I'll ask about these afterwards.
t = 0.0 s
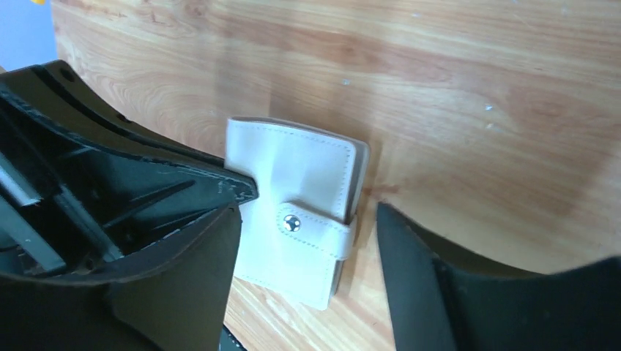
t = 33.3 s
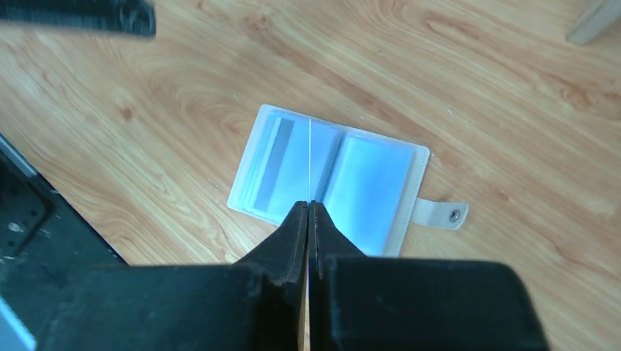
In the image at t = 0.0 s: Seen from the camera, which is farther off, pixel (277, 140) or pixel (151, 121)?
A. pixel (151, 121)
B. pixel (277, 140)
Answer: A
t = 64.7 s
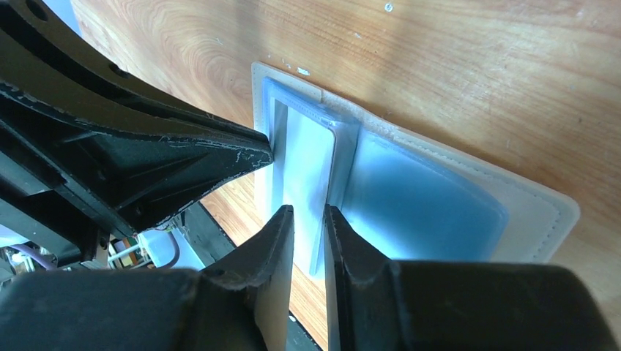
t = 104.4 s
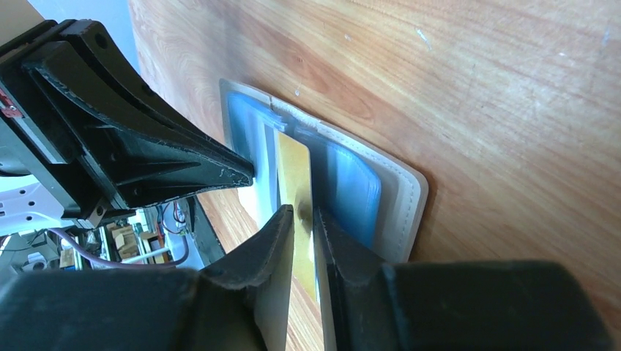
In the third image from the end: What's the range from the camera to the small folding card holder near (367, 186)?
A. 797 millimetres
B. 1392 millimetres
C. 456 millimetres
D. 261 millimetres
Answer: D
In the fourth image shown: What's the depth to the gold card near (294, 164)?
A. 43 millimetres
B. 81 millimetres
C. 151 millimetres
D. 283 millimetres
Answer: C
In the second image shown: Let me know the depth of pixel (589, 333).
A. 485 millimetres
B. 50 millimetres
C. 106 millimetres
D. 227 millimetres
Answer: D
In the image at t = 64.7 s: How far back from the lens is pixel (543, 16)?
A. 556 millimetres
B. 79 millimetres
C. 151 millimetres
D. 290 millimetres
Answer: B
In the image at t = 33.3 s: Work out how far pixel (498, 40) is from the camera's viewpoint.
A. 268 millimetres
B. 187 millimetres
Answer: A
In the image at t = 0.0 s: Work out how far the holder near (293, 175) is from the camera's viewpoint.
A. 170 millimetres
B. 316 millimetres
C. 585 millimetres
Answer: A
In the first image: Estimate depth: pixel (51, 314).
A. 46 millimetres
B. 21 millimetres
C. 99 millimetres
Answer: A
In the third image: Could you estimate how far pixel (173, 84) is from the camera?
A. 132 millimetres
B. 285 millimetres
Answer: B
